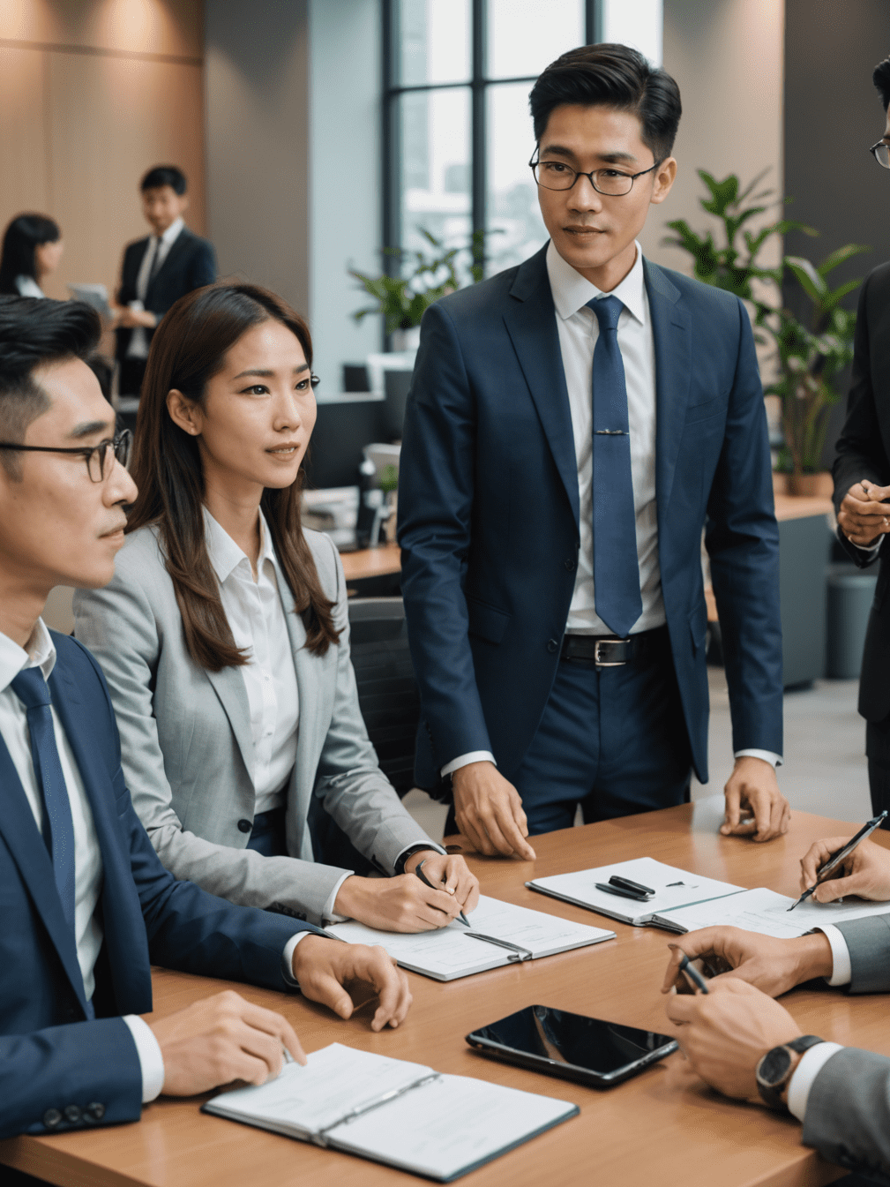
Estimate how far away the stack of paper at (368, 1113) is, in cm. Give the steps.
Opposite edges: (203, 1108), (577, 1111)
Real span ≈ 34.4 cm
Span in pixels = sqrt((577 - 203)^2 + (1111 - 1108)^2) = 374 px
Focal length ≈ 1550 px
Distance from the camera = focal length * real span / span in pixels = 1550 * 34.4 / 374 = 142.6 cm
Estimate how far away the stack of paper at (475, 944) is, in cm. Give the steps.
Opposite edges: (324, 930), (614, 935)
Real span ≈ 35.4 cm
Span in pixels = sqrt((614 - 324)^2 + (935 - 930)^2) = 290 px
Distance from the camera = focal length * real span / span in pixels = 1550 * 35.4 / 290 = 189.2 cm
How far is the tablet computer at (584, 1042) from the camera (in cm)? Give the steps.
Opposite edges: (466, 1036), (677, 1047)
Real span ≈ 21.5 cm
Span in pixels = sqrt((677 - 466)^2 + (1047 - 1036)^2) = 211 px
Distance from the camera = focal length * real span / span in pixels = 1550 * 21.5 / 211 = 157.9 cm
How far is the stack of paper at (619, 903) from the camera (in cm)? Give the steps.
Opposite edges: (526, 882), (741, 888)
Real span ≈ 29.2 cm
Span in pixels = sqrt((741 - 526)^2 + (888 - 882)^2) = 215 px
Distance from the camera = focal length * real span / span in pixels = 1550 * 29.2 / 215 = 210.5 cm
